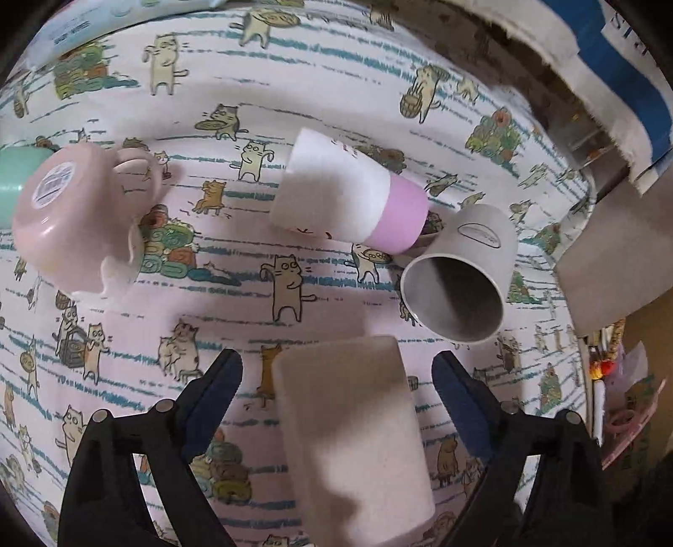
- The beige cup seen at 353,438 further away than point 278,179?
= nope
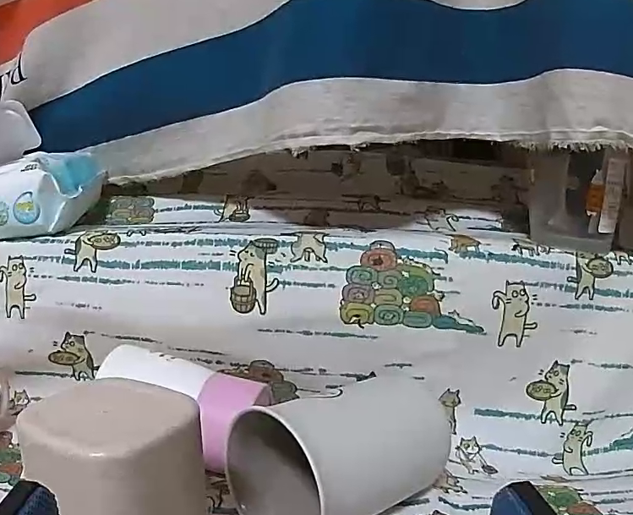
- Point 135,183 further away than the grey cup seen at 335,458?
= yep
